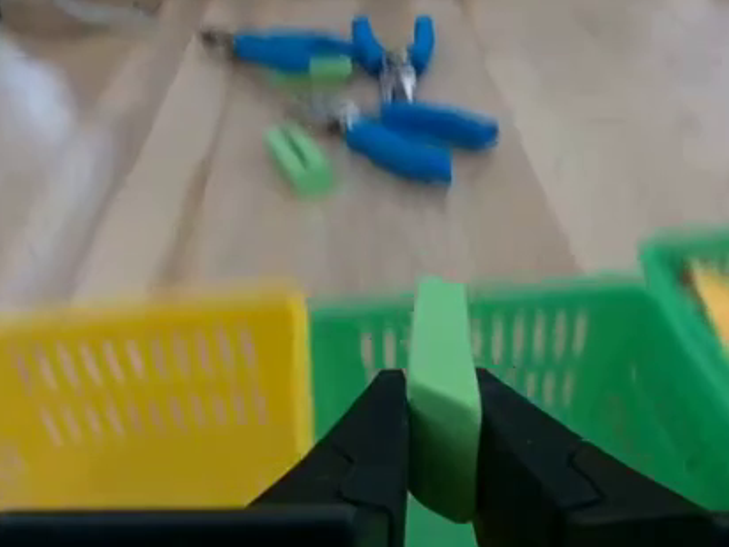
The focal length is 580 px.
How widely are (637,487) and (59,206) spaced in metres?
0.324

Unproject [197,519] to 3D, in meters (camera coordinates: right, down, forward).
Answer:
(-0.010, 0.015, 0.035)

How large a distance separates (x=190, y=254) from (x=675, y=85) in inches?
13.83

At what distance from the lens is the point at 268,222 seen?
299 millimetres

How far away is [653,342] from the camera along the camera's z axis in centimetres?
17.2

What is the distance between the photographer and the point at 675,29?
483 millimetres

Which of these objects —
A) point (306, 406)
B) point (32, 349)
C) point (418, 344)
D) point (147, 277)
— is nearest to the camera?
point (418, 344)

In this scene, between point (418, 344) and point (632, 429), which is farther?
point (632, 429)

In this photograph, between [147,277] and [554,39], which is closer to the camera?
[147,277]

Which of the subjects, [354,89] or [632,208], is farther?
[354,89]

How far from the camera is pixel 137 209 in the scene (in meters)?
0.309

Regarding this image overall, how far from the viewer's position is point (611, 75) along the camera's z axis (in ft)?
1.372

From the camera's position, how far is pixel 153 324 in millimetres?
175

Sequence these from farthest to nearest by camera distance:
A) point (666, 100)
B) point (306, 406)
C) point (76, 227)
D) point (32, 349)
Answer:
point (666, 100) > point (76, 227) > point (32, 349) > point (306, 406)

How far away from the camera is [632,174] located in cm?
32.6

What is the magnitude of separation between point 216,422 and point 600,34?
0.449m

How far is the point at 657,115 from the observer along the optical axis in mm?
373

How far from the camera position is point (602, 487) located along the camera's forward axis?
6.1cm

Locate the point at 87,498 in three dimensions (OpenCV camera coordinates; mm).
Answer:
(-92, 75, 188)

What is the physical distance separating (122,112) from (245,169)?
0.117 meters

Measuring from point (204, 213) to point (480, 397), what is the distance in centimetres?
24.5

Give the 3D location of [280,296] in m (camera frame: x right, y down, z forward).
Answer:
(-0.025, 0.007, 0.174)

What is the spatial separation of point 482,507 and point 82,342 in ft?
0.458
